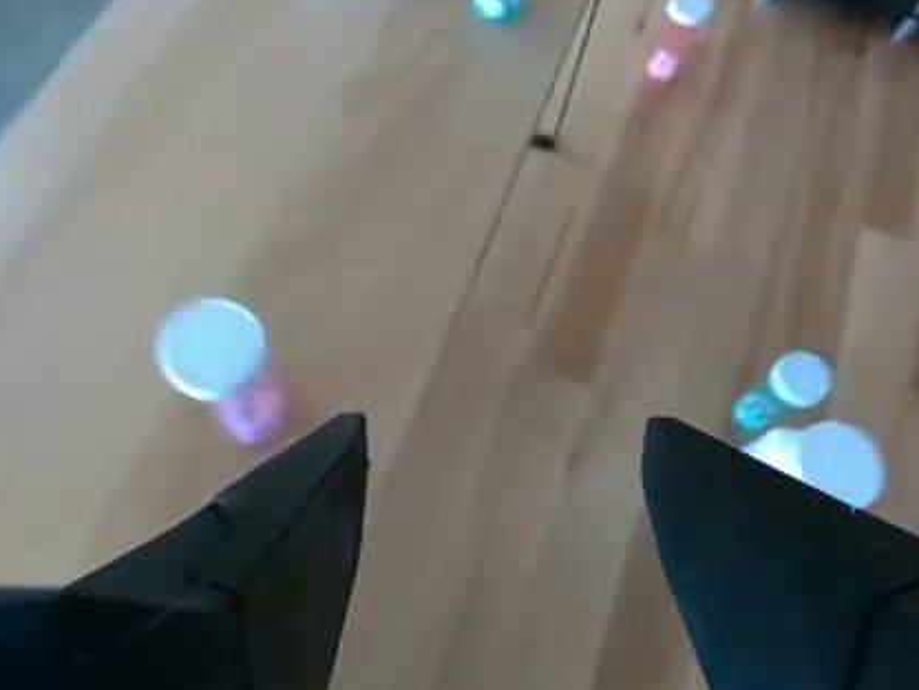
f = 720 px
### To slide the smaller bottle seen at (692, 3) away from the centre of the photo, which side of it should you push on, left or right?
Left.

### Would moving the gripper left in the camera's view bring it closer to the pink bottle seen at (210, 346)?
Yes.

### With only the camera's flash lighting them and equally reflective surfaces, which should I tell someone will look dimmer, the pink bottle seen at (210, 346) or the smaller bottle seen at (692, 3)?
The smaller bottle.

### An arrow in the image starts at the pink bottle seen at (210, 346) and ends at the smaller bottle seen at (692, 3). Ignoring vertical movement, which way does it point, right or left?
Right.

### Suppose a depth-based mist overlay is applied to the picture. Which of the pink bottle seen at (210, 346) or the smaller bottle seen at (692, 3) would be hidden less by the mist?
The pink bottle.

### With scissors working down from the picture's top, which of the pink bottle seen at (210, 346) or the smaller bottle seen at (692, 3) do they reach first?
The smaller bottle.

